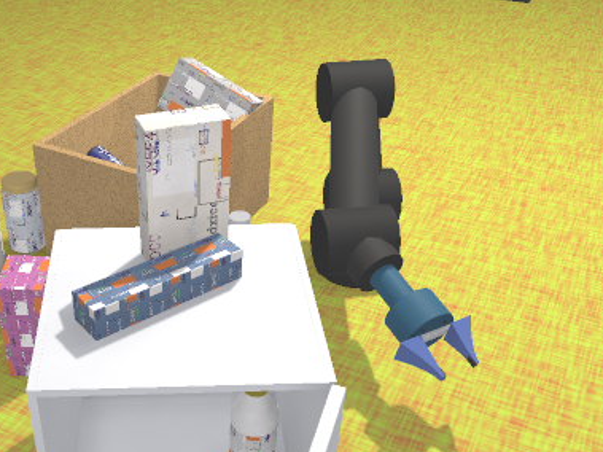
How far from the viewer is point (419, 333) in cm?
110.3

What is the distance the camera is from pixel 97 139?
58.86 inches

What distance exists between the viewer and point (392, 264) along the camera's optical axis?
1.18m

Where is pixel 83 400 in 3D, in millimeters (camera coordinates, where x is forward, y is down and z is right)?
(1132, 248, -310)

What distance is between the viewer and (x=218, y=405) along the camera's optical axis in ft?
3.77

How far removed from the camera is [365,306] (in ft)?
4.57

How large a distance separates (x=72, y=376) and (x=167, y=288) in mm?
143

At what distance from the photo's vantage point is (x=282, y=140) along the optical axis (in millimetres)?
1916

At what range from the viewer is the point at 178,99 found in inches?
59.66

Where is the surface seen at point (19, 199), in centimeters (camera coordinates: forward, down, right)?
(139.3, -4.9, -48.8)

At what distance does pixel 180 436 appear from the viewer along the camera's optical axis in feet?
3.57

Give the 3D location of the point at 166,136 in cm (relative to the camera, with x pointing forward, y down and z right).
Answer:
(85.2, -9.3, -14.0)

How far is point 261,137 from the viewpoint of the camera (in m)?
1.56
